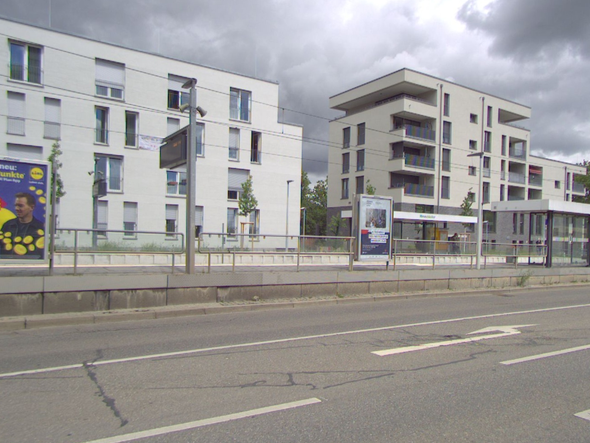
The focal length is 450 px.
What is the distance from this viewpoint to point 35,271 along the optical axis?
325 inches

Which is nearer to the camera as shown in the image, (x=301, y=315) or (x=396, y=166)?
(x=301, y=315)

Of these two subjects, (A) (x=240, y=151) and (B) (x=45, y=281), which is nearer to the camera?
(B) (x=45, y=281)

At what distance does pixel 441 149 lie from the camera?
4952 cm

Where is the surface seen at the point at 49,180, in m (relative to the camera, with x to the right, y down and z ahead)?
(-4.71, -0.76, 8.45)

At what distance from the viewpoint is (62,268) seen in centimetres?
898

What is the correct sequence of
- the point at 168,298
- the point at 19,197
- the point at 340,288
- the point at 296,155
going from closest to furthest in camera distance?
the point at 19,197 → the point at 168,298 → the point at 340,288 → the point at 296,155

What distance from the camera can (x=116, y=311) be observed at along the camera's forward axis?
8.49m

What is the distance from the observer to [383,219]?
44.4 feet

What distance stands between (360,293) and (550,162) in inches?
2380

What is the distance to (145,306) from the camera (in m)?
8.88

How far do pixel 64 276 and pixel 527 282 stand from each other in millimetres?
15808

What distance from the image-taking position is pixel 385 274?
13382 mm

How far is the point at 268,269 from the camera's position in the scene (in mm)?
11075

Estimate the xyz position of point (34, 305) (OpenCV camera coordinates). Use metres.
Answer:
(-4.94, 1.53, 8.22)

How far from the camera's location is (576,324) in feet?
28.7

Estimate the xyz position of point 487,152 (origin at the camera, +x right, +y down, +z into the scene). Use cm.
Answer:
(2270, -780, 5390)

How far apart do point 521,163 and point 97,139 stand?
167ft

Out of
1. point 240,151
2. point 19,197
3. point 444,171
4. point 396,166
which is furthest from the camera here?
point 444,171

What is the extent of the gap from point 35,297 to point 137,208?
77.3 feet

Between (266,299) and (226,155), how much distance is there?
25.9 meters

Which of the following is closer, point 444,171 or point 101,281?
point 101,281

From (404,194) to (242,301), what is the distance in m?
38.1
